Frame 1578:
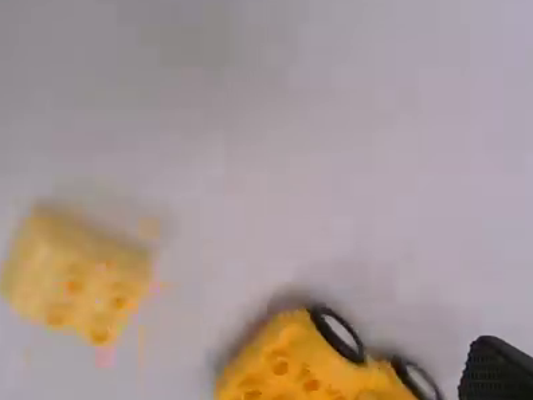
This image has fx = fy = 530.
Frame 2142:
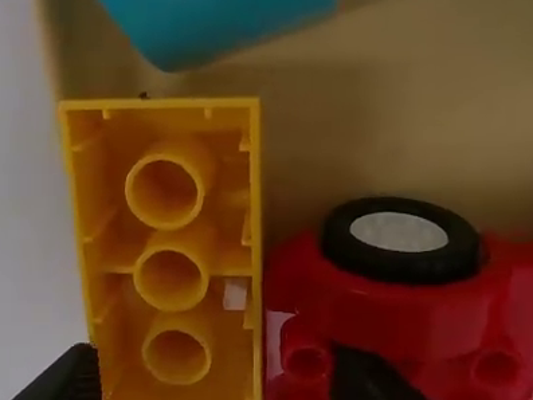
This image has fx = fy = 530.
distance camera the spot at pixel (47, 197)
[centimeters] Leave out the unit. 11.5
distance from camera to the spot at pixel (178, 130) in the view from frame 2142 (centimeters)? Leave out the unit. 8.6
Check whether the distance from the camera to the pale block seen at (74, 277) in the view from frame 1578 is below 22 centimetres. Yes.
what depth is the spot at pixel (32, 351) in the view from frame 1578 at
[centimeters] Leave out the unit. 19.8
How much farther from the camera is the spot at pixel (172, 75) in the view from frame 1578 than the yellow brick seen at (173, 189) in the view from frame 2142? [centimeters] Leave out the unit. 7.3
